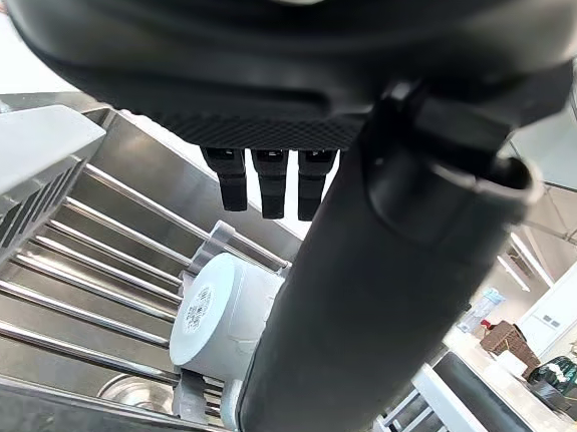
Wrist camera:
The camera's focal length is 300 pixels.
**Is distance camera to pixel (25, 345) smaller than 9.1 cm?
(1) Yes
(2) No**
(2)

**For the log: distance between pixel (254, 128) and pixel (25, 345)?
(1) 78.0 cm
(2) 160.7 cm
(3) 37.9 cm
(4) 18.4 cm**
(4)

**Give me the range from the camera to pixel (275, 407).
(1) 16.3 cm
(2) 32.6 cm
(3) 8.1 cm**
(3)

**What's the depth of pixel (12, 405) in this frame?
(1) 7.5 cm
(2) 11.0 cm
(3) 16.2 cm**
(1)

